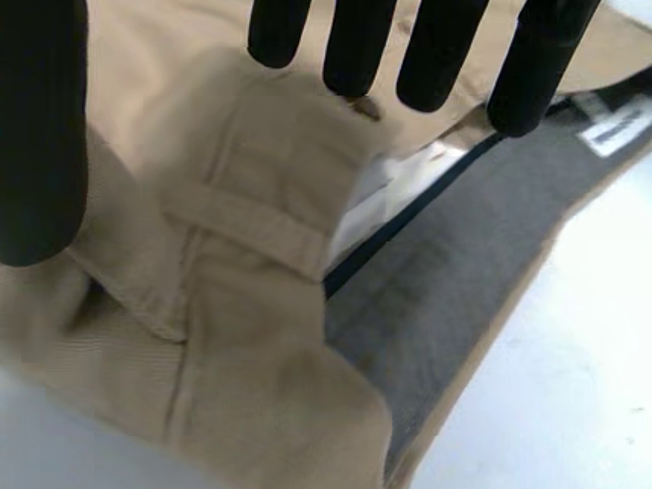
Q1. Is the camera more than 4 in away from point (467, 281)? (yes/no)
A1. Yes.

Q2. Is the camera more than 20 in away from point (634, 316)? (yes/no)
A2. No.

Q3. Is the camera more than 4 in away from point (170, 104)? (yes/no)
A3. Yes.

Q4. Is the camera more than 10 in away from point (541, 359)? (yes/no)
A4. No.

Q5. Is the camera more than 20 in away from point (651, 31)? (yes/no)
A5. No.

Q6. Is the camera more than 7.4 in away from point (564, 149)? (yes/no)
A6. Yes.

